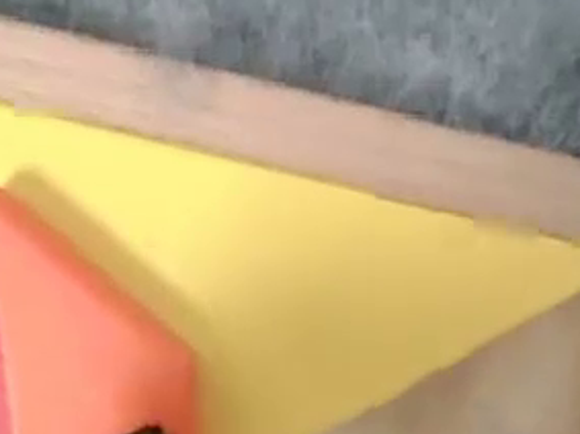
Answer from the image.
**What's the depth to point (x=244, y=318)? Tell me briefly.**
Roughly 127 millimeters from the viewpoint.

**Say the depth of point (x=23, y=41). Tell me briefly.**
Roughly 120 millimeters.

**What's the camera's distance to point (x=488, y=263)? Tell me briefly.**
About 127 millimeters.

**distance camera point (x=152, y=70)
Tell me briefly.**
Somewhere near 121 millimeters.

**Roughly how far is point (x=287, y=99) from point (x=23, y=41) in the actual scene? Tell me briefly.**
My estimate is 35 millimeters.

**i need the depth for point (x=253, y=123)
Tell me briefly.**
It's 123 millimeters away.

